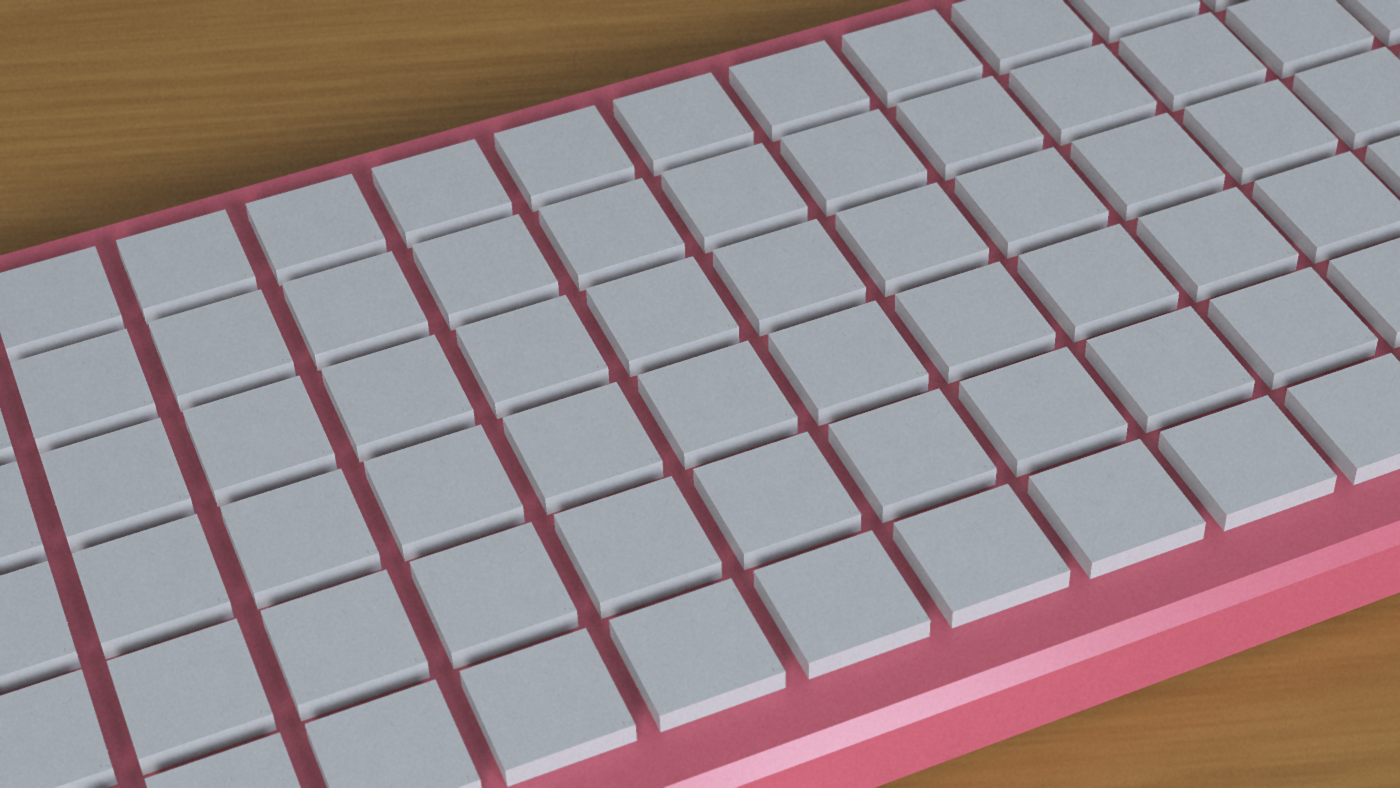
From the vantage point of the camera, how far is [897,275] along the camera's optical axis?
1.103ft

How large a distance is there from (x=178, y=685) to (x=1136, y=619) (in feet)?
0.376

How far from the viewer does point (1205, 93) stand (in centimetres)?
36.5

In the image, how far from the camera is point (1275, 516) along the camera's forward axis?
306 millimetres

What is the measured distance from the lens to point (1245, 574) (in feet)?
0.981

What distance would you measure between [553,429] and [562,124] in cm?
6.4

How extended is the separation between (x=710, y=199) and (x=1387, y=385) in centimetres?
9.7

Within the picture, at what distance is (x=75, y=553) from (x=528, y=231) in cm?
8.0

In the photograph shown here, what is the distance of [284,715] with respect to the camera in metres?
0.288

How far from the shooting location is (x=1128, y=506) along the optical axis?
0.997ft

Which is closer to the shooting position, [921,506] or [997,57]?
[921,506]

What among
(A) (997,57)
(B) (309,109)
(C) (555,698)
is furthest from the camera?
(B) (309,109)

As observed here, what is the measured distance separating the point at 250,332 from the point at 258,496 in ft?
0.102

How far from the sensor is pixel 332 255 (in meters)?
0.343

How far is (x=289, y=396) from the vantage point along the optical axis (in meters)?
0.323

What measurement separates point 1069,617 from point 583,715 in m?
0.060

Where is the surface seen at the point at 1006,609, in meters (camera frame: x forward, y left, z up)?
(0.296, -0.037, -0.026)

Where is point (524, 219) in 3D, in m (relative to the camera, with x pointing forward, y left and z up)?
(0.352, 0.025, 0.025)

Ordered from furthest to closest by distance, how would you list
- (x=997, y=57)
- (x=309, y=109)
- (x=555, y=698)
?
1. (x=309, y=109)
2. (x=997, y=57)
3. (x=555, y=698)

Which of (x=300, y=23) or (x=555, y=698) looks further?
(x=300, y=23)

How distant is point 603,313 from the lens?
33.2 centimetres

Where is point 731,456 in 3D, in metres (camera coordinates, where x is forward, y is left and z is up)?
(0.312, -0.004, -0.008)
